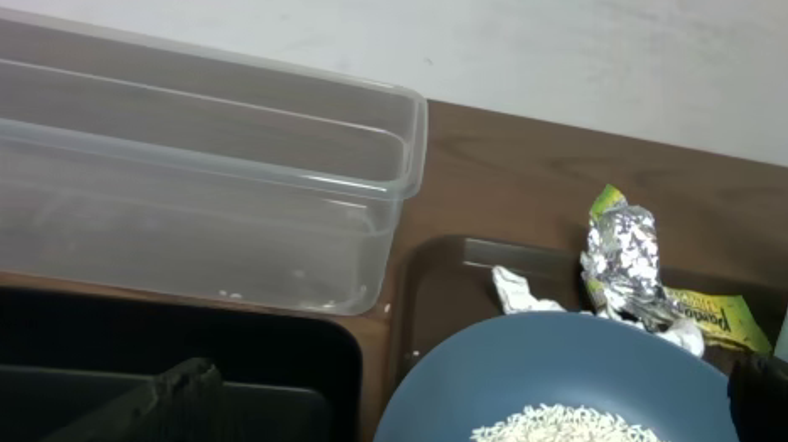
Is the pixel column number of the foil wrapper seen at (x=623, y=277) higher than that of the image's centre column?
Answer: Yes
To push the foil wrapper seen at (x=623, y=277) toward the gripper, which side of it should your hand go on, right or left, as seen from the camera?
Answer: Right
